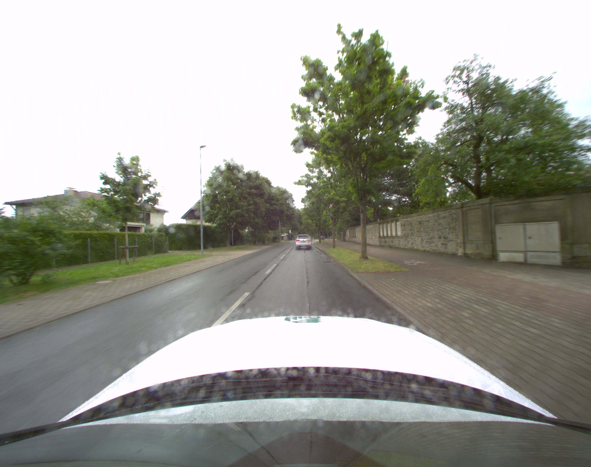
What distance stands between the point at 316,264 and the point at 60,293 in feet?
30.6

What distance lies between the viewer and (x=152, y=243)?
64.0 ft

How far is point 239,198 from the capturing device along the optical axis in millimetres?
24983

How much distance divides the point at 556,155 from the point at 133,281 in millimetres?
14222

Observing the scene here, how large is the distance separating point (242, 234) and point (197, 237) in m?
15.4

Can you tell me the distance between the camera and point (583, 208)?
713cm

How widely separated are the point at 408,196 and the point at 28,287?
32251mm

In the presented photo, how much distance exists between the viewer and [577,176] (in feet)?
24.2

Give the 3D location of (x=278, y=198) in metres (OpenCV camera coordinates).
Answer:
(-3.44, -5.40, 35.95)

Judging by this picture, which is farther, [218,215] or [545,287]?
[218,215]

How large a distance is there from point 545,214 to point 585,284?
4065 mm

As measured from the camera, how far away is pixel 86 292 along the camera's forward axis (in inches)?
240

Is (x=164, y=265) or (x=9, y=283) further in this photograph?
(x=164, y=265)

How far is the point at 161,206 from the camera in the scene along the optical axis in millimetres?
13293

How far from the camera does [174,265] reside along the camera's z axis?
11862mm

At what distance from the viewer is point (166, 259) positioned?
46.8ft

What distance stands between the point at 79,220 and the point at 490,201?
27.1m

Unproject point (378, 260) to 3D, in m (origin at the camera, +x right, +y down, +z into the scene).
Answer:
(3.78, 1.32, 10.63)

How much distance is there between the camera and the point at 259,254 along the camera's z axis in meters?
18.9

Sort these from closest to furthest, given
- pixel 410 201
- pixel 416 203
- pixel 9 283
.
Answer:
pixel 9 283 < pixel 416 203 < pixel 410 201

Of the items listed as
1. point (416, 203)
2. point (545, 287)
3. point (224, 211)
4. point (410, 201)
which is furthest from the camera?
point (410, 201)

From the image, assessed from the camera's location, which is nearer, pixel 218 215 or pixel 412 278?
pixel 412 278

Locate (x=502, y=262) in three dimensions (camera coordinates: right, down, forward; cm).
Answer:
(743, 110, 810)
